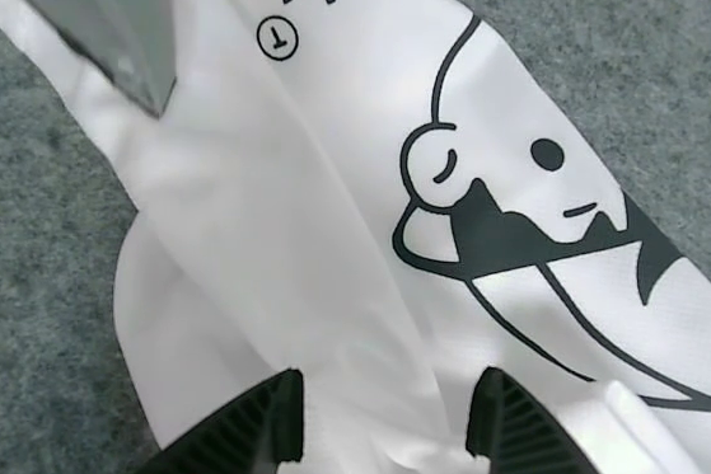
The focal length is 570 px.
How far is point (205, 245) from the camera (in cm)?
14.5
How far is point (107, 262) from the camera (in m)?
0.153
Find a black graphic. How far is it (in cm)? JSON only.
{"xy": [279, 38], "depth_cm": 16.0}
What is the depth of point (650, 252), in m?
0.158
